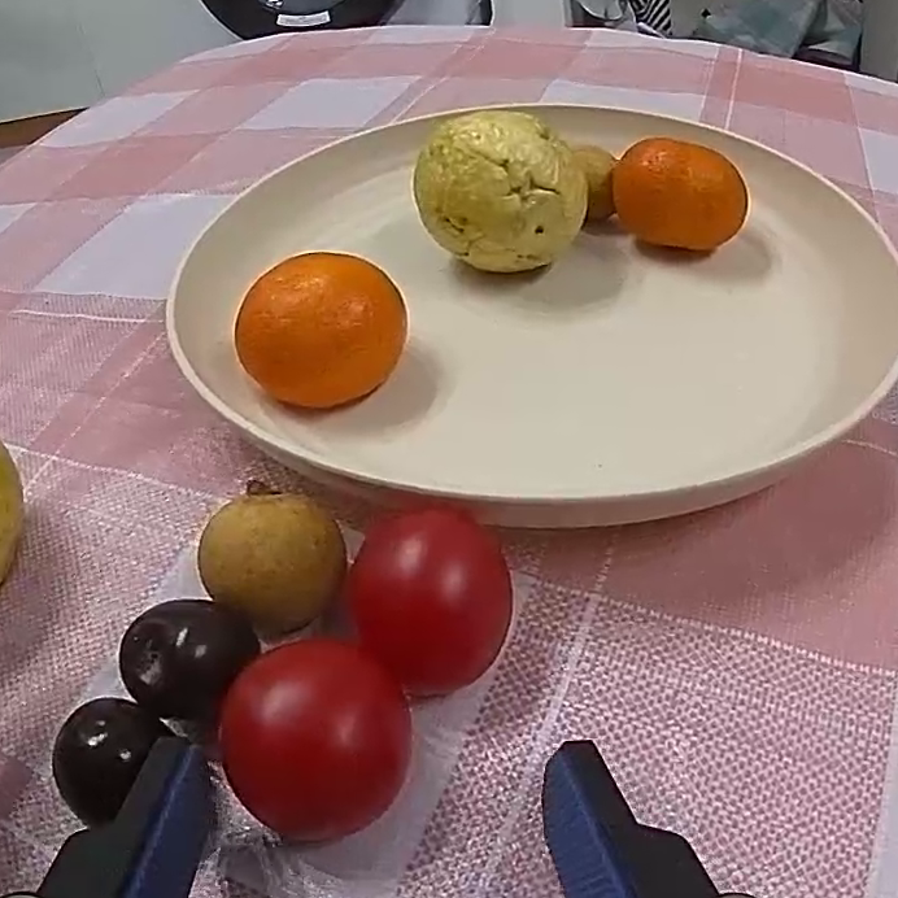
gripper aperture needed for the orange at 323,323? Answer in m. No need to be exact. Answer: roughly 0.04 m
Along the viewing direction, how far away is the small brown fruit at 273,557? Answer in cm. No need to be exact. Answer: roughly 14 cm
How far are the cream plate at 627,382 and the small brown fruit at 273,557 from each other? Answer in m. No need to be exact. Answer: roughly 0.10 m
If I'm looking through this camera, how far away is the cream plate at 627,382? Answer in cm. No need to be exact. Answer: roughly 18 cm
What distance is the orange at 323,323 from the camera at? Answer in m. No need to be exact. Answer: roughly 0.17 m
